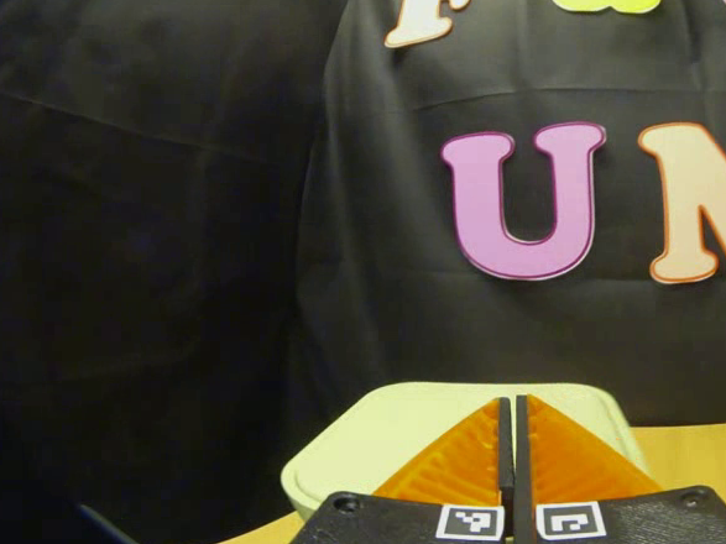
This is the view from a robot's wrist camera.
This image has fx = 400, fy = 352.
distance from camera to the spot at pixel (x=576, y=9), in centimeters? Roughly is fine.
51 centimeters
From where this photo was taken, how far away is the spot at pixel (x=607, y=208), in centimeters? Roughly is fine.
54 centimeters
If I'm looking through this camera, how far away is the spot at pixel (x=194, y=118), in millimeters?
572 millimeters
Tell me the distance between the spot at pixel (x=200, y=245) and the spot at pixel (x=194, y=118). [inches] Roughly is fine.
9 inches
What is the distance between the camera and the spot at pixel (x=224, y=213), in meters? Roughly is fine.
0.68 meters
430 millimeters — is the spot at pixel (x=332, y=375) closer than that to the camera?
No
